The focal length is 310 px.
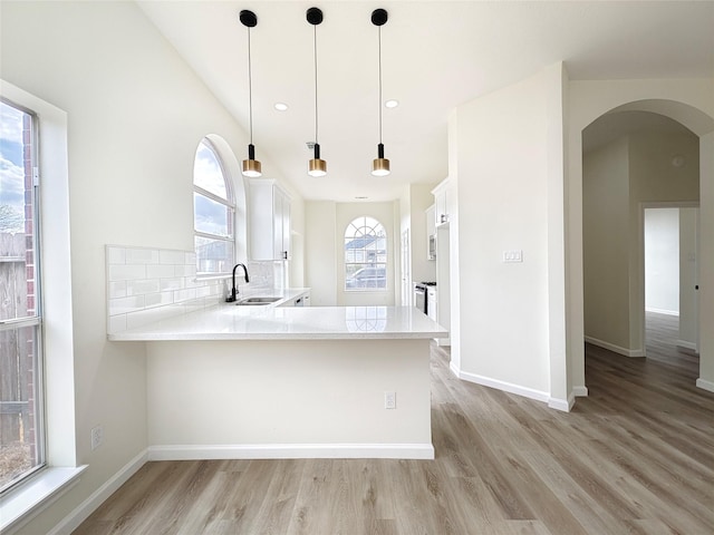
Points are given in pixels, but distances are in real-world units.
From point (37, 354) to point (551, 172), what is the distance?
3607 mm

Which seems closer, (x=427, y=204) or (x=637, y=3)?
(x=637, y=3)

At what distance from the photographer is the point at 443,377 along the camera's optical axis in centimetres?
341

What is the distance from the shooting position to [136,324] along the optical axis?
6.21ft

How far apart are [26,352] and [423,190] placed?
5.91 m

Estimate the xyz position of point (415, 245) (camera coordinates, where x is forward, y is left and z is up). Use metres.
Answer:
(6.11, -1.15, 0.43)

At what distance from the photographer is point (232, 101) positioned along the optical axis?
3102 mm

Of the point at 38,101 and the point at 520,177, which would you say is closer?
the point at 38,101

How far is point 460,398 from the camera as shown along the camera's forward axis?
9.43 ft

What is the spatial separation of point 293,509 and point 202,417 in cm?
84

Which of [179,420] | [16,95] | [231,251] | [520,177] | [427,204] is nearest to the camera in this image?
[16,95]

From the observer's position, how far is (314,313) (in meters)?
2.19

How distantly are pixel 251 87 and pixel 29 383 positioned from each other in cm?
266

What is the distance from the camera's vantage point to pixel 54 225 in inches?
56.5

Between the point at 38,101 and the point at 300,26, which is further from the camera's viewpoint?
the point at 300,26

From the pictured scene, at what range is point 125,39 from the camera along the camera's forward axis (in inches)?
72.8

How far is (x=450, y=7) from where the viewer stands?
200 centimetres

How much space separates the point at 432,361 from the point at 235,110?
3.68m

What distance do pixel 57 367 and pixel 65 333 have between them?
16 centimetres

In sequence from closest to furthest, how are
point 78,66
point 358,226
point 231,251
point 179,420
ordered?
point 78,66 < point 179,420 < point 231,251 < point 358,226

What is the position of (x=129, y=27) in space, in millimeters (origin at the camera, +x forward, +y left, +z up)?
(1880, 1371, 1452)

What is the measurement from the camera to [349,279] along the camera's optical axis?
8.16 meters

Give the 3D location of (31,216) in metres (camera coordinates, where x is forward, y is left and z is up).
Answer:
(1.40, 1.46, 0.23)
